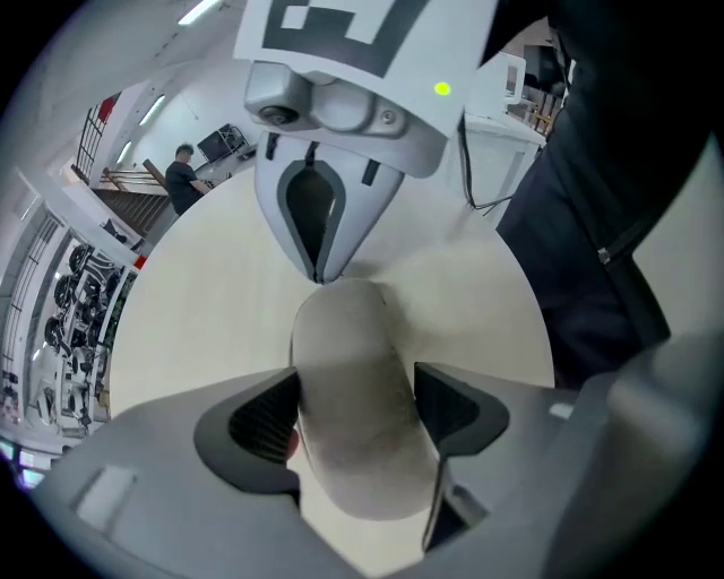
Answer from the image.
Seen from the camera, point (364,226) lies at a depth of 110 millimeters.
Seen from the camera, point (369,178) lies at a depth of 94 millimeters.
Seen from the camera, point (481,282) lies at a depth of 133 millimeters.
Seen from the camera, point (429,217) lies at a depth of 173 millimeters.
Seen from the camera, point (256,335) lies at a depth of 150 millimeters.
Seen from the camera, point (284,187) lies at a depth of 106 millimeters.
